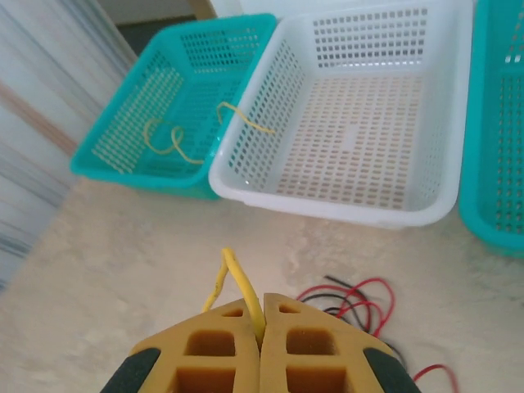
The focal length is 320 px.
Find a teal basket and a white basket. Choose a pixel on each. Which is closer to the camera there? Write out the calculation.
Teal basket: at (195, 65), depth ~ 66.9 cm
White basket: at (359, 89), depth ~ 51.8 cm
Depths: 51.8 < 66.9
Closer: white basket
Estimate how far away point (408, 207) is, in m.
0.393
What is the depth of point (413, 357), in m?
0.320
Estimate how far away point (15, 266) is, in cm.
63.2
